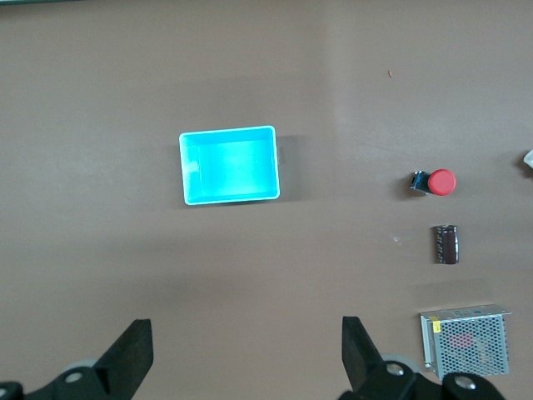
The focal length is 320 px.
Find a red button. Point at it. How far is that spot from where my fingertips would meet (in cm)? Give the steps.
Where the fingertips would meet: pixel (248, 325), depth ≈ 16.4 cm
Red button: pixel (441, 182), depth ≈ 45.9 cm
Ahead = object depth - fingertip depth = 45.9 - 16.4 = 29.5 cm
Right of the fingertips ≈ 25.7 cm
Down from the fingertips ≈ -9.2 cm
Total distance = √(ahead² + right² + down²) = √(29.5² + 25.7² + (-9.2)²) = 40.2 cm
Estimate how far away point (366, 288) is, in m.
0.55
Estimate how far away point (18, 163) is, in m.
0.57
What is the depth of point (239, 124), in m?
0.55
